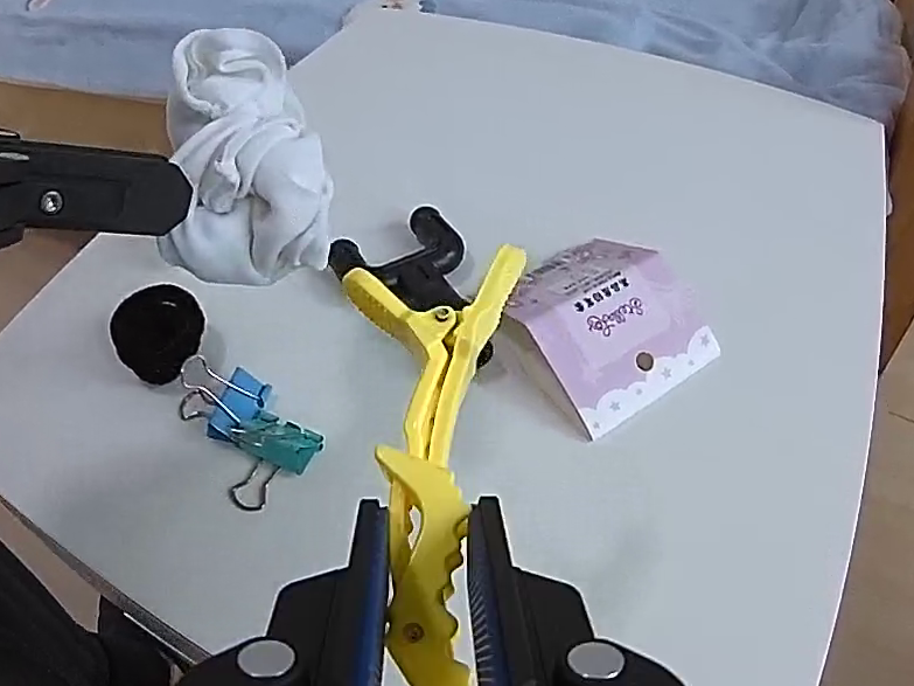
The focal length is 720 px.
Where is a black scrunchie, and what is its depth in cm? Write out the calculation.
Position in the image: (159, 330)
Edges: (127, 365), (189, 293)
Size in the image = sqrt((189 - 127)^2 + (365 - 293)^2) = 95 px
Real size ≈ 3.6 cm
Depth = focal length * real size / size in the image = 720 * 3.6 / 95 = 27.3 cm
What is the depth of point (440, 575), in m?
0.114
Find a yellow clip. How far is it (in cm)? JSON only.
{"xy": [424, 556], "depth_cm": 11.5}
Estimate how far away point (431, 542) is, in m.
0.116
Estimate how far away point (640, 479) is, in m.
0.219
